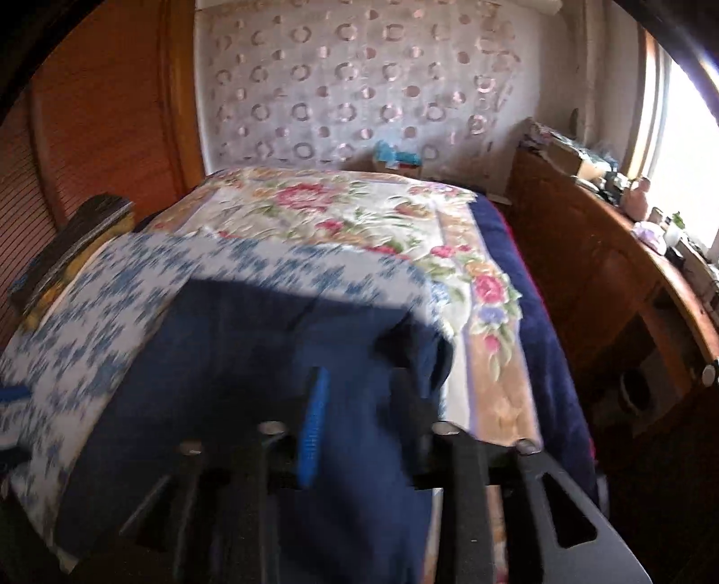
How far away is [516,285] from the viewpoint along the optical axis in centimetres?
70.1

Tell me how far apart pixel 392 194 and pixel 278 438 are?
1.120m

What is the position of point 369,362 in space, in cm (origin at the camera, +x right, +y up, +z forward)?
(0.8, -4.0, 20.9)

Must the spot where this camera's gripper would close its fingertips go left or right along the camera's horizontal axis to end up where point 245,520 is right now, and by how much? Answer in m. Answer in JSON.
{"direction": "left", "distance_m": 0.025}

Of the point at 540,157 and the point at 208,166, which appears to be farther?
the point at 208,166

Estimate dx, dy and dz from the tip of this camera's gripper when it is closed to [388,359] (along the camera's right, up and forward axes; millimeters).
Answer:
(22, -2, 85)

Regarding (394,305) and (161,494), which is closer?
(161,494)

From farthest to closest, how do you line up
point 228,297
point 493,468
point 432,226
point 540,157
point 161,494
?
point 540,157 → point 432,226 → point 228,297 → point 493,468 → point 161,494

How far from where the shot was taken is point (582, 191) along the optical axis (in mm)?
916

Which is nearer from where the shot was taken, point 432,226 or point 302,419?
point 302,419

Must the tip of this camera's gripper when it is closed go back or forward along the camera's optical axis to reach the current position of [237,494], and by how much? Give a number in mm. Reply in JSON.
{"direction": "back", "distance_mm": 79}

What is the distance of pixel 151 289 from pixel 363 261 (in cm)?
26.2

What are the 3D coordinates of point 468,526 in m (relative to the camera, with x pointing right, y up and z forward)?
(0.024, -0.047, 0.044)

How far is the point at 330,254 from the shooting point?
0.329 metres

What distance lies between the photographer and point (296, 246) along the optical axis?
339mm

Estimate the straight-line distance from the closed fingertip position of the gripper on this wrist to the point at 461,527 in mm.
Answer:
88

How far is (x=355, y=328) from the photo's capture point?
231 mm

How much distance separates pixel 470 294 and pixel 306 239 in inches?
18.39

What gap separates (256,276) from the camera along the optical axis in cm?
29.7

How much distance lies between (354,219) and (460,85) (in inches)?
52.10

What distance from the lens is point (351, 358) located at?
21.0 centimetres

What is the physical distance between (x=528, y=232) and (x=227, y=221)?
5.113 feet

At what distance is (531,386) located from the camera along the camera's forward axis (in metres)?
0.454

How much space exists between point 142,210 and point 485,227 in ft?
4.496

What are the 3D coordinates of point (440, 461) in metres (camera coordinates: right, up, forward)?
(0.024, -0.045, 0.072)

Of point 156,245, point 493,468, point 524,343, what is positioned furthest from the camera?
point 524,343

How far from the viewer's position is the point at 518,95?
122.2 centimetres
